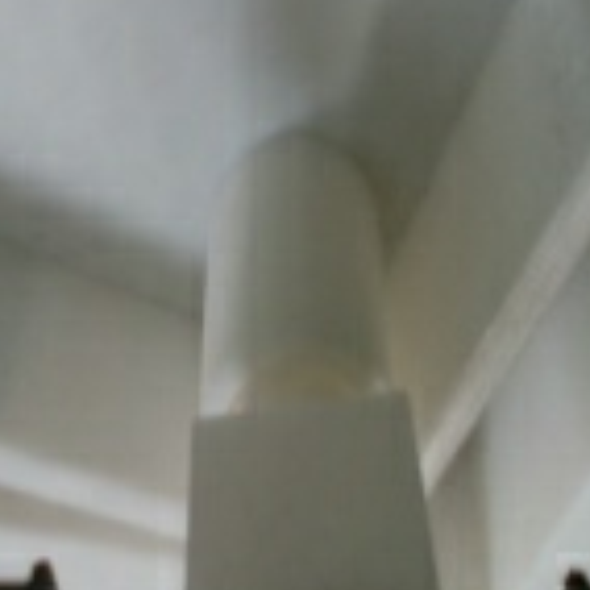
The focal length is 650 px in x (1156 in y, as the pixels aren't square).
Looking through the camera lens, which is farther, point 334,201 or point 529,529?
point 529,529

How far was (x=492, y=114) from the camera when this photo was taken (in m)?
0.11

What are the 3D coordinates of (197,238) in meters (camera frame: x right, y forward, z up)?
(-0.019, 0.129, 0.006)

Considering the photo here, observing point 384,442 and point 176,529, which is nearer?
point 384,442

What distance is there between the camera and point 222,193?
122mm

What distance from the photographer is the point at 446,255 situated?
0.378 ft

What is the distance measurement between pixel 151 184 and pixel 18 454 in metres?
0.04

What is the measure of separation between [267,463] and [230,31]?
42 millimetres

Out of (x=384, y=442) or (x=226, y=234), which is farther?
(x=226, y=234)

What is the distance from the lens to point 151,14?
0.11m

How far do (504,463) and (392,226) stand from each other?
1.58 inches

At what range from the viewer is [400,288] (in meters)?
0.13

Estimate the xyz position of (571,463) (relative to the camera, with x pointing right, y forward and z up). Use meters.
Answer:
(0.050, 0.123, -0.017)

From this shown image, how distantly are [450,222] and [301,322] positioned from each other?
0.03 metres

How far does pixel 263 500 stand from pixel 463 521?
0.07 m

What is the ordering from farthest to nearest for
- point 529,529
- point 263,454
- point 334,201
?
point 529,529
point 334,201
point 263,454

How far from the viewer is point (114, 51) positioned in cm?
10.9

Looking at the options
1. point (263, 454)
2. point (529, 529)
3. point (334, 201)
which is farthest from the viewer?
point (529, 529)

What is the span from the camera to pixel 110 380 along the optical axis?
126 millimetres

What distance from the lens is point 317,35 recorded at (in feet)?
0.36

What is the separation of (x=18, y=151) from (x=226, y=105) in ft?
0.13

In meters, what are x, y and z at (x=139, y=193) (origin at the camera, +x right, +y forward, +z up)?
(-0.030, 0.124, 0.011)

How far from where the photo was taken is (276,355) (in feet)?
0.33
